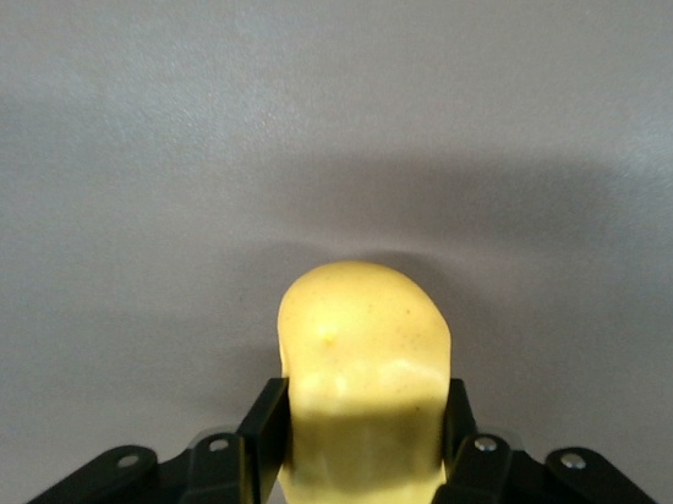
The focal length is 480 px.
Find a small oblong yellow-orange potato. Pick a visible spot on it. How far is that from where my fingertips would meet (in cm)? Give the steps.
Where the fingertips would meet: at (365, 424), depth ≈ 16.4 cm
Small oblong yellow-orange potato: at (365, 340), depth ≈ 13.9 cm
Forward = object depth - fingertip depth = 13.9 - 16.4 = -2.5 cm
Right of the fingertips ≈ 0.2 cm
Down from the fingertips ≈ -3.4 cm
Distance = √(forward² + right² + down²) = √((-2.5)² + 0.2² + (-3.4)²) = 4.2 cm
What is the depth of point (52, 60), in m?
0.159
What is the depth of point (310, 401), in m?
0.140
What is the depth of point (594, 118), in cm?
17.0
